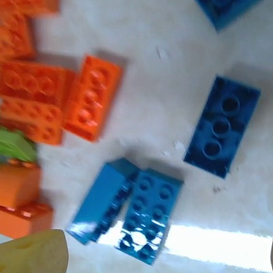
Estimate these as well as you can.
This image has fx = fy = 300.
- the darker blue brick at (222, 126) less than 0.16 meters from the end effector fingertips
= Yes.
